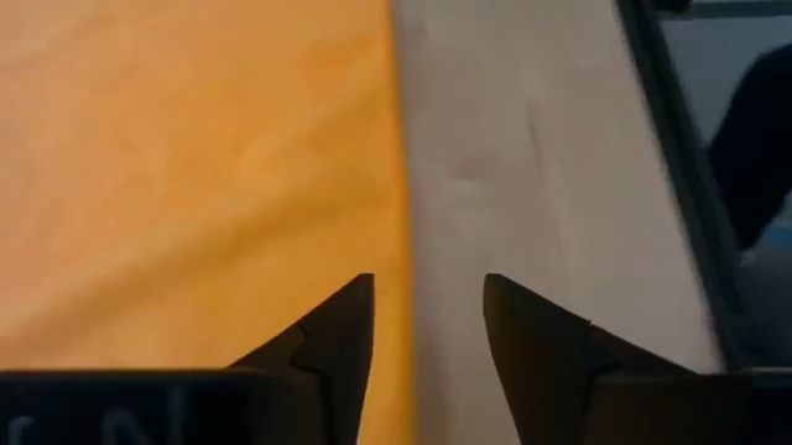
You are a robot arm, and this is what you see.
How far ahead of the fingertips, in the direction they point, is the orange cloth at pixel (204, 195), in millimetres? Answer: 83 mm.
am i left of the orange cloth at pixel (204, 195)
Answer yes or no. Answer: No.
